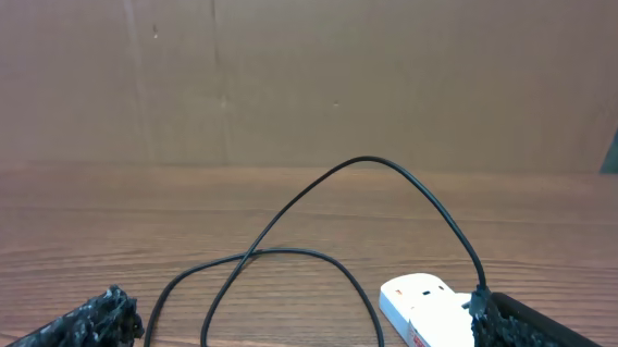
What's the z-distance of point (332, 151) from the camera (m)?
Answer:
0.628 m.
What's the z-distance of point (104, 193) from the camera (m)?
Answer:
0.548 m.
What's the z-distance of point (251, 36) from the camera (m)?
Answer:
0.561 m.
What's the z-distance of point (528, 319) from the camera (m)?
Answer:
0.075 m.
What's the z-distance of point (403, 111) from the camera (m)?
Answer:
0.593 m.
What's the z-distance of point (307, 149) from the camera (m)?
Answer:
0.629 m.
